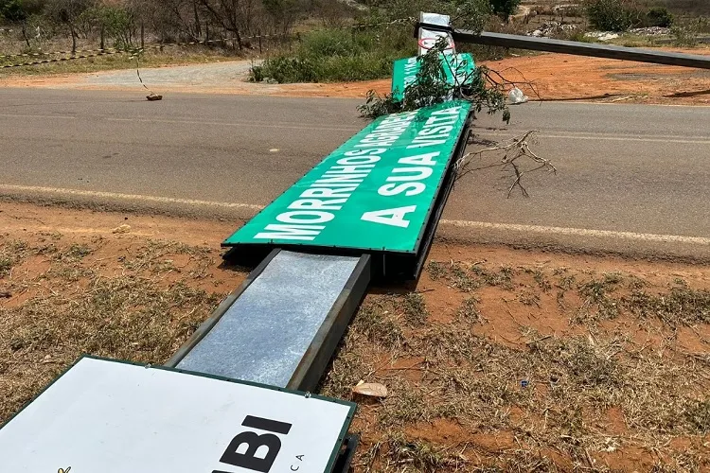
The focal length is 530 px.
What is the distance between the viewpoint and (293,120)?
1012 centimetres

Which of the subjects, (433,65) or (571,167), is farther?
(433,65)

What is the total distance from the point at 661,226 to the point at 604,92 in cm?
850

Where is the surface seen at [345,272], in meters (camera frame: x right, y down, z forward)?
(-0.07, 0.26, 3.78)

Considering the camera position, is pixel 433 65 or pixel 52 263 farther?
pixel 433 65

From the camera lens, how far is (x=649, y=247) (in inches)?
184

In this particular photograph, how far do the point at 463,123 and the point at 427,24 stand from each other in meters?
6.83

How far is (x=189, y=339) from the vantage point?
3.11 m

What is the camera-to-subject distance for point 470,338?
3459 millimetres

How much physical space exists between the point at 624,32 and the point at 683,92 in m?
20.5

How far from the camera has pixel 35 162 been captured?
7.76 metres

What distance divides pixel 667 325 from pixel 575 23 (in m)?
32.6

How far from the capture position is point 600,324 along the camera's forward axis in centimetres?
357

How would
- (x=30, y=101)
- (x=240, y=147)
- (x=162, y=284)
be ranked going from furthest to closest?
1. (x=30, y=101)
2. (x=240, y=147)
3. (x=162, y=284)

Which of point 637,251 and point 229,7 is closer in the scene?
point 637,251

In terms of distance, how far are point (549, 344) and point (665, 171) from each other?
440 cm

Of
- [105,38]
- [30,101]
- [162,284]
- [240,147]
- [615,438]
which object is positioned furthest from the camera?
[105,38]

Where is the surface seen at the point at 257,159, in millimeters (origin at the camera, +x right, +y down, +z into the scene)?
(-1394, -1109, 7609)

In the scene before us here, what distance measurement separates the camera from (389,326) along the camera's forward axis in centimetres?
359

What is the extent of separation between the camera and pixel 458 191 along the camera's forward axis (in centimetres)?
610

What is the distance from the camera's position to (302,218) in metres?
4.71

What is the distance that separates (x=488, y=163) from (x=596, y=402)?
4.63m

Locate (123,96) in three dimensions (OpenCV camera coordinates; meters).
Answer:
(-6.12, -3.72, 14.00)
